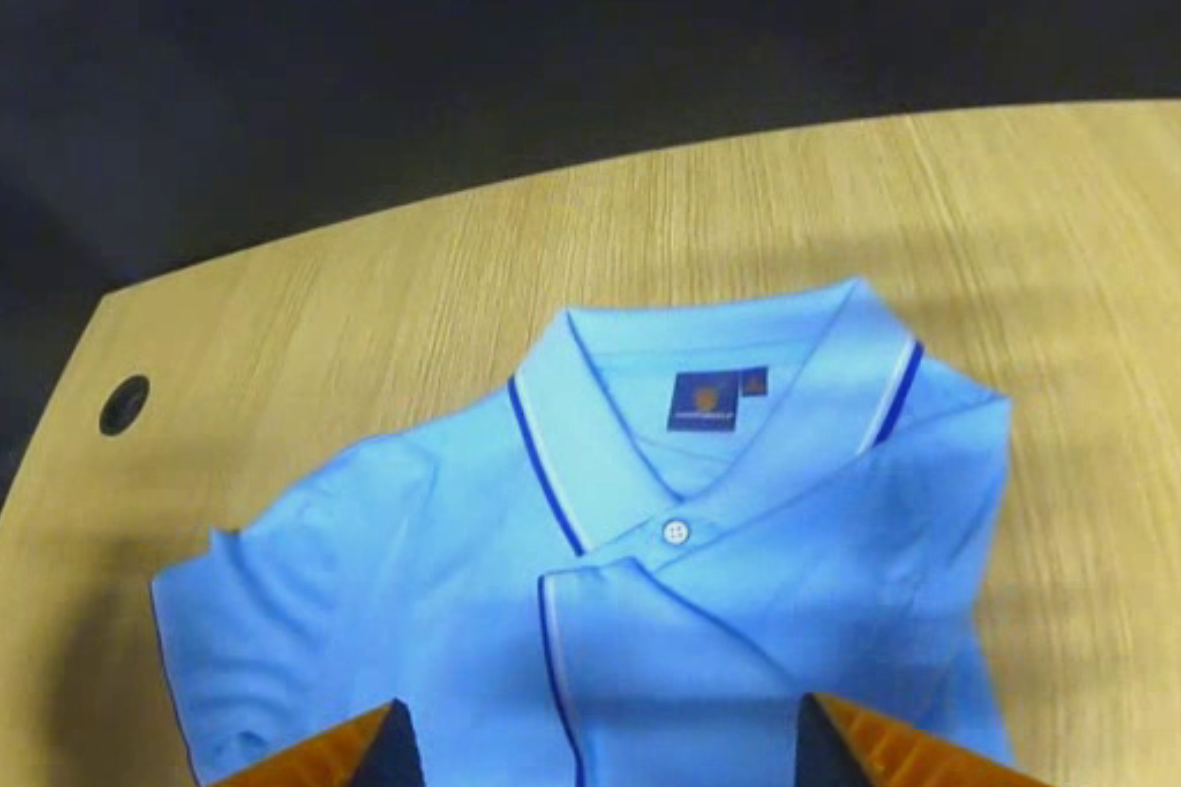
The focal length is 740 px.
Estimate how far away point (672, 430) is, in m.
0.305
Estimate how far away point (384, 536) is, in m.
0.318
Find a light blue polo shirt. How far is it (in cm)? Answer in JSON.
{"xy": [667, 543], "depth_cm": 27.1}
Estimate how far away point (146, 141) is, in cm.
36.9
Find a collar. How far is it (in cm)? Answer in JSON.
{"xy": [831, 416], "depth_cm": 27.4}
